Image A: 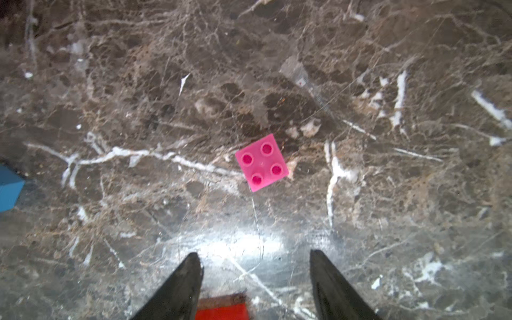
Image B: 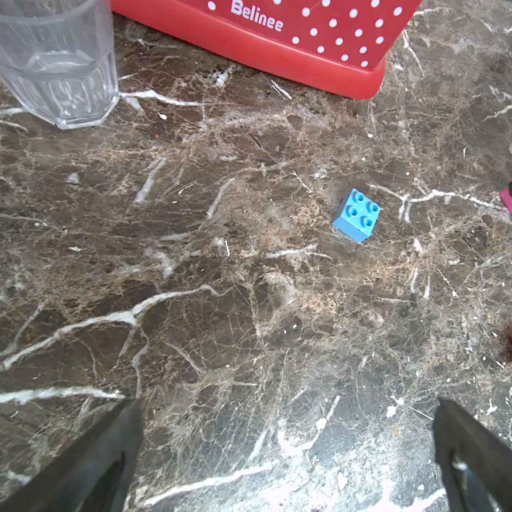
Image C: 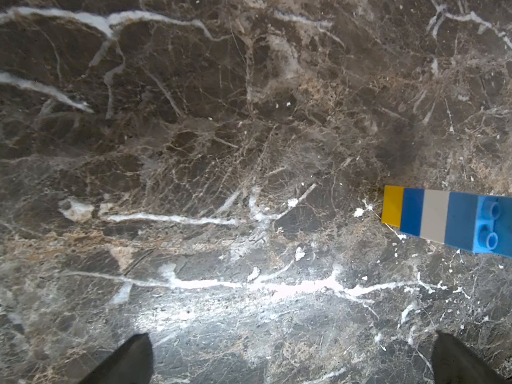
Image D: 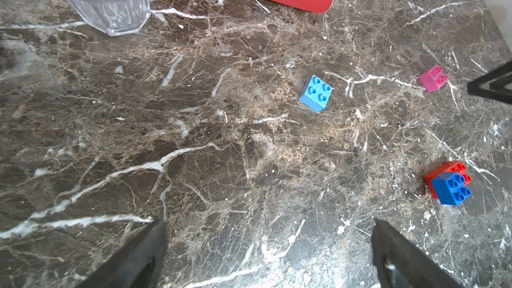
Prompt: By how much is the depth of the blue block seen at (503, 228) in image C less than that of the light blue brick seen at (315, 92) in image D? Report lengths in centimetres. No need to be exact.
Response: 11cm

